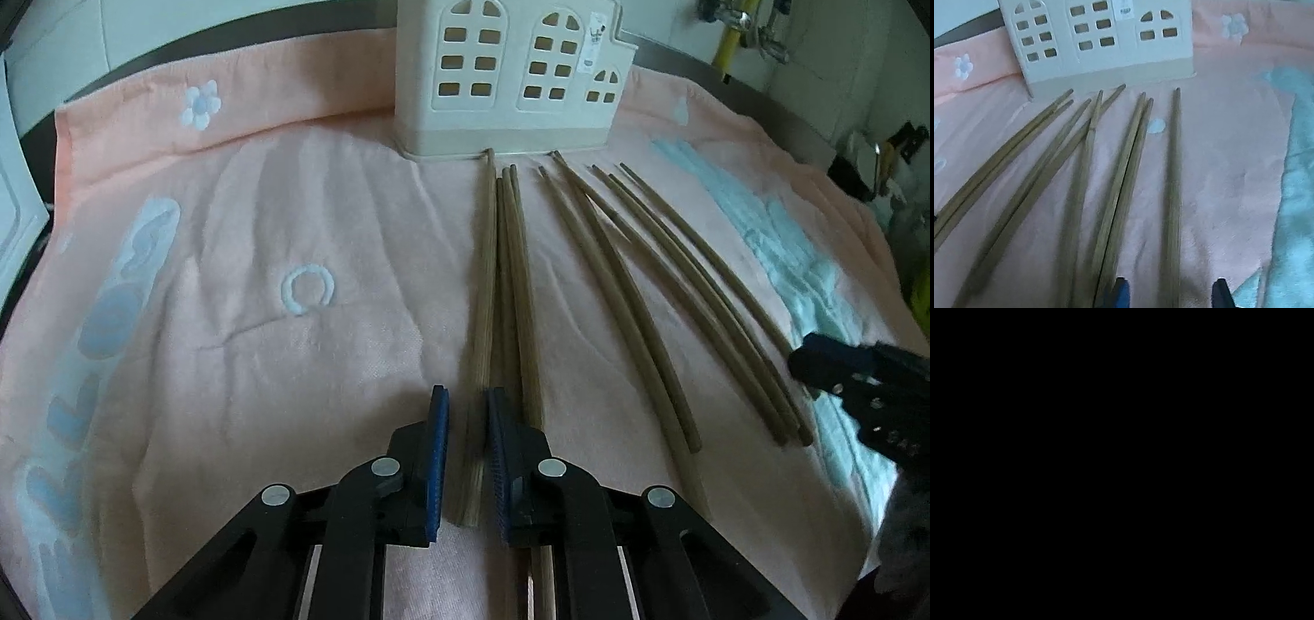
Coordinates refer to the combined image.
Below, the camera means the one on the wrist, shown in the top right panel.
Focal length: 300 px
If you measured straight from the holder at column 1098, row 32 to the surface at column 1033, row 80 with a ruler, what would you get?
9.4 centimeters
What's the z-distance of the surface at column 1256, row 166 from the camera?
18.1 centimeters
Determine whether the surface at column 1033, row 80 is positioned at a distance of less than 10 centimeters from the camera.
no
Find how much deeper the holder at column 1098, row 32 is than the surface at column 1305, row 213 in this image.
13.2 centimeters
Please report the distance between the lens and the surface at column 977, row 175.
24.0 centimeters
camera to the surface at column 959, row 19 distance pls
42.4 centimeters
